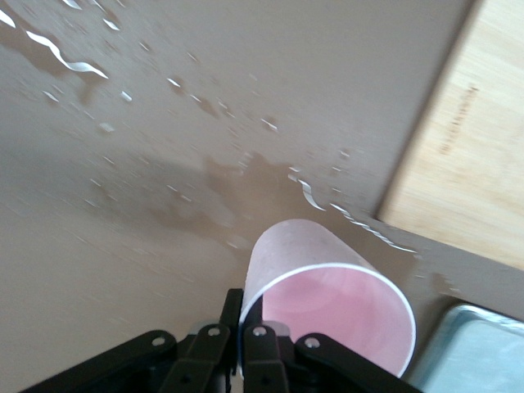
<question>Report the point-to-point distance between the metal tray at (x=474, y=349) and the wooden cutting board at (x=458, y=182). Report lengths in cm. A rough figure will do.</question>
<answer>~19 cm</answer>
